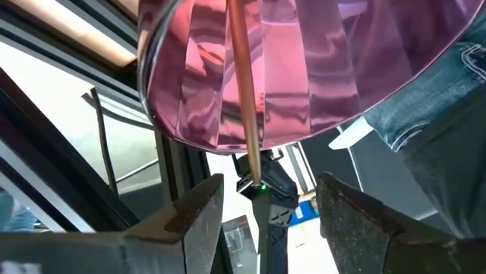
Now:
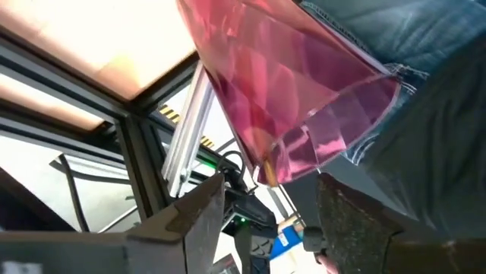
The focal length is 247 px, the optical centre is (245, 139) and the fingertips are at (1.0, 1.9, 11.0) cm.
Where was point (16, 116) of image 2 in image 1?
[49, 38]
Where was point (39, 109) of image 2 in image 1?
[71, 35]
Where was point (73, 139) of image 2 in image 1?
[105, 74]
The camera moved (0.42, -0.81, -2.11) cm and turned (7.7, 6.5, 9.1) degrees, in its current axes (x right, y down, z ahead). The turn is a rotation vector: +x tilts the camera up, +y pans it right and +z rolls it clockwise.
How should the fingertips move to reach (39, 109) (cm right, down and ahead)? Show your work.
Same point in image 1: (71, 35)
Lens distortion: small
Without the rotation = (71, 35) rotated by (-7.7, -6.5, -9.1) degrees = (21, 96)
Disparity in x = 21 - 39 = -18 px
Pixels from centre = 21 - 245 = -224 px
Depth = (focal length * move right - pixels from centre * move ahead) / disparity = (247 * 0.42 - (-224) * (-2.11)) / (-18) = (103.74 - 472.64) / (-18) = -368.9 / (-18) = 20.5 cm
Right of the camera ~ -17.3 cm
Down from the camera ~ -2.5 cm
Offset = (right, down, depth) - fingertips = (-17.3, -2.5, 20.5) - (1.0, 1.9, 11.0) = (-18.3, -4.4, 9.5) cm
Is that point where the fingertips would close? no
